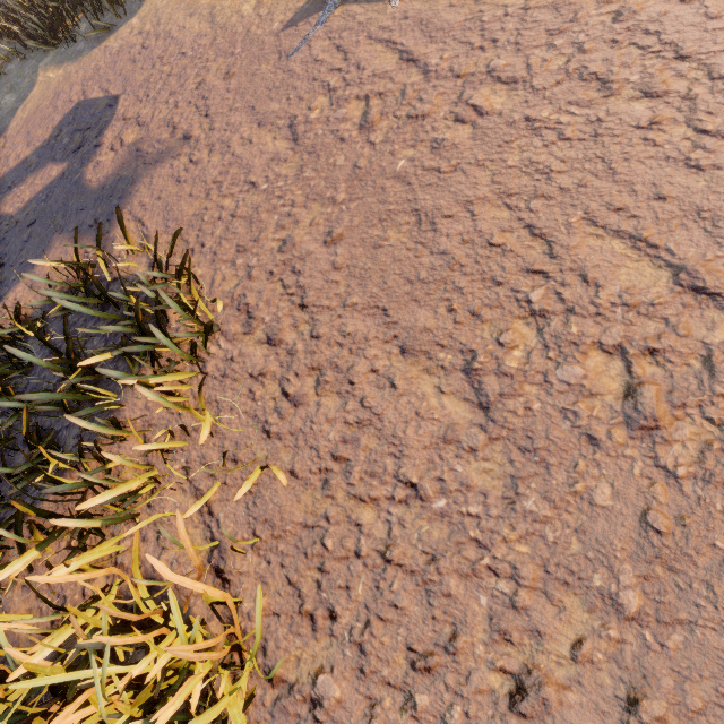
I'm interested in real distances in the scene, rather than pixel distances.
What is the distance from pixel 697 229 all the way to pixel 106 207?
8.65 meters

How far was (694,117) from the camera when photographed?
145 inches

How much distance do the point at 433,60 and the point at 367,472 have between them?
5.82 meters

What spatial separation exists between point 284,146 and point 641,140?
469 centimetres

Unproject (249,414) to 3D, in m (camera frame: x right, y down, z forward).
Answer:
(-1.26, 0.59, 4.04)

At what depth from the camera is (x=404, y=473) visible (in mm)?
3285

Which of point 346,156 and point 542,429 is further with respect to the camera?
point 346,156

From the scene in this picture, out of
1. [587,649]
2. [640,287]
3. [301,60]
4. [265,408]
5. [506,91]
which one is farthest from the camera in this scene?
[301,60]

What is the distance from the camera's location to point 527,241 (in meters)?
3.78

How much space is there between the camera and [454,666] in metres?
2.66

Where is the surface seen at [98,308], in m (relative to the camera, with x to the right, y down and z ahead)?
(-4.11, -0.84, 5.66)

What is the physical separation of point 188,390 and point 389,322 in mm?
2611

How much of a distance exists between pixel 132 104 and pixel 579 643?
1126 centimetres

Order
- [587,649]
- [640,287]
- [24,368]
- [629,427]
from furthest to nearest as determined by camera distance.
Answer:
1. [24,368]
2. [640,287]
3. [629,427]
4. [587,649]

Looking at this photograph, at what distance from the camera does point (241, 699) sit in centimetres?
266

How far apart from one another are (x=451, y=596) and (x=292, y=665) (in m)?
1.44

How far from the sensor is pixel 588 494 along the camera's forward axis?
2809 mm

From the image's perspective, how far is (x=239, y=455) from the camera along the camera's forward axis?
388cm

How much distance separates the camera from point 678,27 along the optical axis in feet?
13.5

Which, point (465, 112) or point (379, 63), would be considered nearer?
point (465, 112)

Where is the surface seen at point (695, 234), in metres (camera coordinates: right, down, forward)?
(3.02, -1.15, 3.28)

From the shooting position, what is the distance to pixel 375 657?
2830 millimetres
